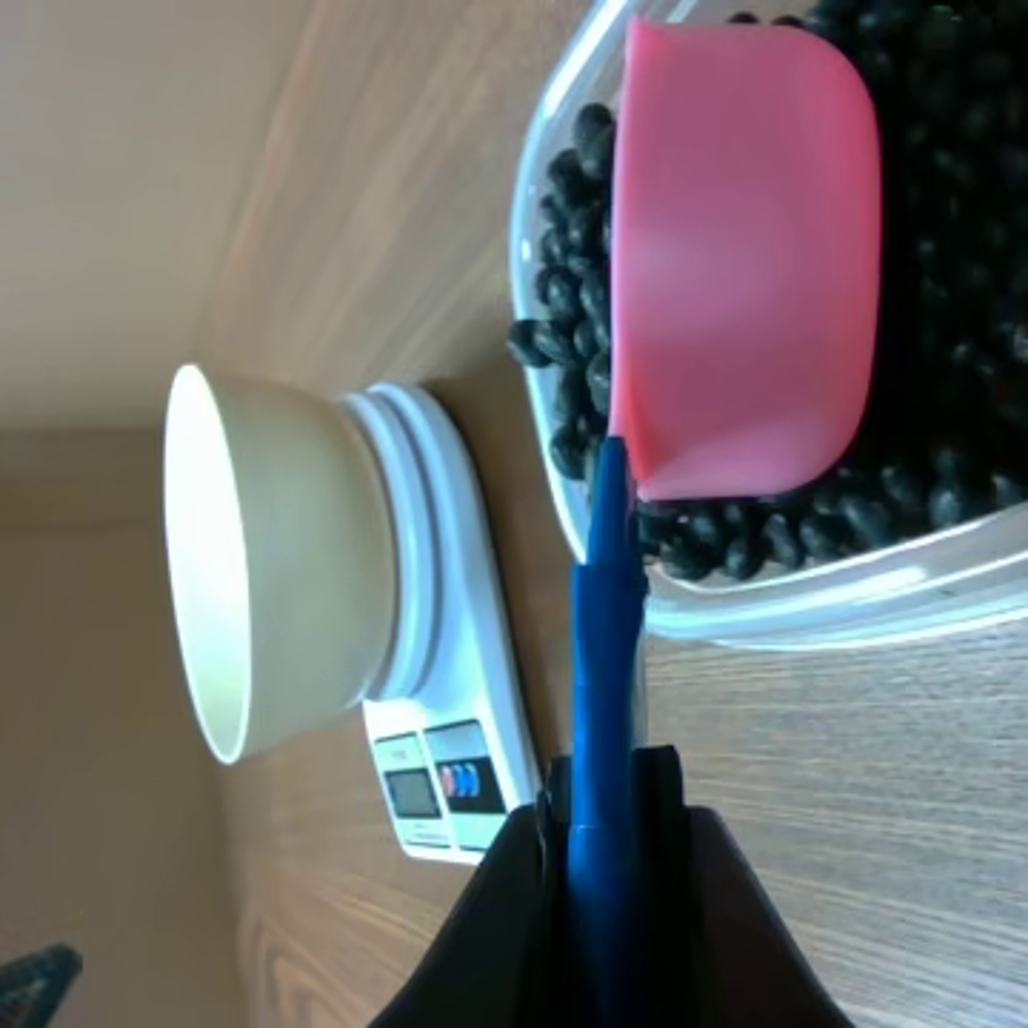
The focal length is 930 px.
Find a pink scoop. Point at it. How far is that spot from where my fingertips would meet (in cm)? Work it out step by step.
Where the fingertips would meet: pixel (619, 852), depth ≈ 9.5 cm
Pink scoop: pixel (749, 201), depth ≈ 12.2 cm
Forward = object depth - fingertip depth = 12.2 - 9.5 = 2.7 cm
Right of the fingertips ≈ 1.7 cm
Down from the fingertips ≈ -7.6 cm
Distance = √(forward² + right² + down²) = √(2.7² + 1.7² + (-7.6)²) = 8.2 cm
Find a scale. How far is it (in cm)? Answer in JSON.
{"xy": [444, 715], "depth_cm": 39.1}
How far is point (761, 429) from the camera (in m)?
0.130
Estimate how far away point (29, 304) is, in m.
0.787
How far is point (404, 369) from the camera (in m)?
0.454
